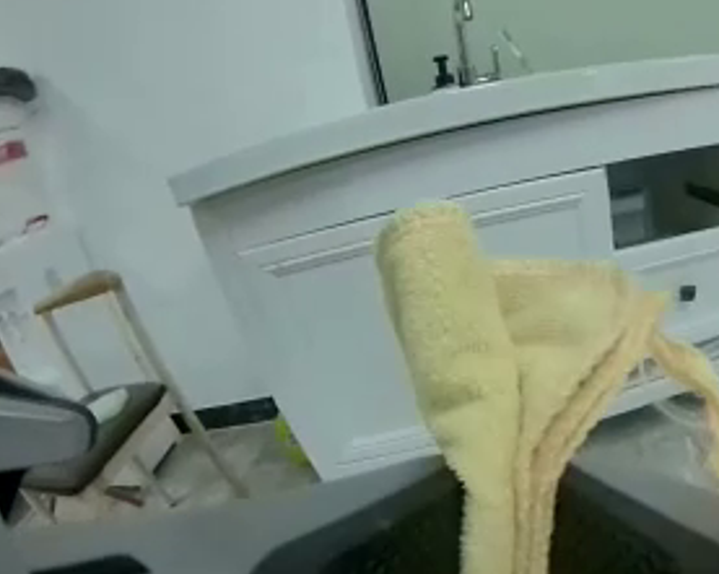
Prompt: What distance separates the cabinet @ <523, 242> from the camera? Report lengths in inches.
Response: 22.3 in

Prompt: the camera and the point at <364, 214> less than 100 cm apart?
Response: yes

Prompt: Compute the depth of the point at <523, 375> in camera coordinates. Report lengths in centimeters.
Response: 9.0 cm

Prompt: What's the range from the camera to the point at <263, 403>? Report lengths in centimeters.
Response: 138.5 cm

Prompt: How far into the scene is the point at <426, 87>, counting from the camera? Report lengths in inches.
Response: 42.4 in

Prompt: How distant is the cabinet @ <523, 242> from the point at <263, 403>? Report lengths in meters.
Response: 1.103 m

